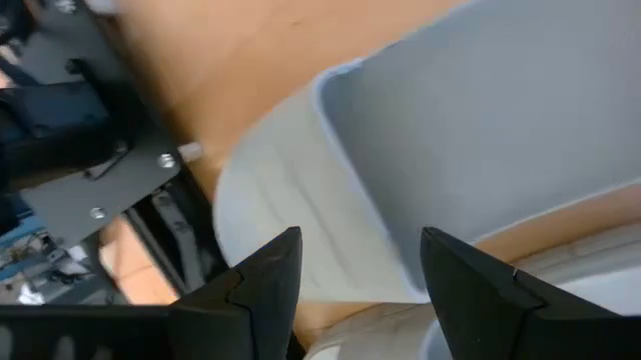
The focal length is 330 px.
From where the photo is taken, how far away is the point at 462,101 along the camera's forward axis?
15.1 centimetres

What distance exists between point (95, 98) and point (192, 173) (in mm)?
75

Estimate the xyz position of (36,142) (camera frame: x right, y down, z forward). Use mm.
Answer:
(-148, -21, 165)

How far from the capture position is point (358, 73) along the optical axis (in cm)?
16.3

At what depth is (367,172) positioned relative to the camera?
17.5cm

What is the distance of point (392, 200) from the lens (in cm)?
17.5

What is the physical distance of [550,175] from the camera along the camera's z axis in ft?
0.486

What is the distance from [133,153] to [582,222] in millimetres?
264

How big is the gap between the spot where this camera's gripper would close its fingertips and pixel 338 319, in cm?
14.9

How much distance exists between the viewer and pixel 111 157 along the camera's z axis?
0.715 ft

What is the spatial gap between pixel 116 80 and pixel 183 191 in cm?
8.2

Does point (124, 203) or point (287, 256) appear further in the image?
point (124, 203)

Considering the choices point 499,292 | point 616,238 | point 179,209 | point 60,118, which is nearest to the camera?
point 499,292

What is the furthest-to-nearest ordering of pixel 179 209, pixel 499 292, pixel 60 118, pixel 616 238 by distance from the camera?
pixel 179 209 → pixel 60 118 → pixel 616 238 → pixel 499 292

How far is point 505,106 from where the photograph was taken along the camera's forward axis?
14.5 cm

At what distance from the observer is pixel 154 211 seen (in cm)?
25.4

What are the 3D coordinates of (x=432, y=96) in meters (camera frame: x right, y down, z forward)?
(0.052, -0.042, 0.155)

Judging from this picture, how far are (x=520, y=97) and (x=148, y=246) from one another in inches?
10.88

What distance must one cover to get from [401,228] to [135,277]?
0.285m

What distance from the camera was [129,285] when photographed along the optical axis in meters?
0.337

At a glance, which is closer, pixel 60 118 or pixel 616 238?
pixel 616 238

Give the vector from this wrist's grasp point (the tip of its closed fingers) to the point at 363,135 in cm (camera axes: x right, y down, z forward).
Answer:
(1.1, -4.4, 6.1)

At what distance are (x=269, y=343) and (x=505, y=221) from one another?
0.140 meters

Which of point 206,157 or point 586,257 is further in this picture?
point 206,157

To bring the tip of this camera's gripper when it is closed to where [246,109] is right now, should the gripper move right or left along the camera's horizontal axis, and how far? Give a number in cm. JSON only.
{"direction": "left", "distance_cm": 5.7}

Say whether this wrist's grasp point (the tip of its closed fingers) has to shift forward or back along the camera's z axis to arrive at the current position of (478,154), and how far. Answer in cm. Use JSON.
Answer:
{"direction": "forward", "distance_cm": 4.6}

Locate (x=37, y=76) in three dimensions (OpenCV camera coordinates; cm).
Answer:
(-20.0, -7.5, 22.4)
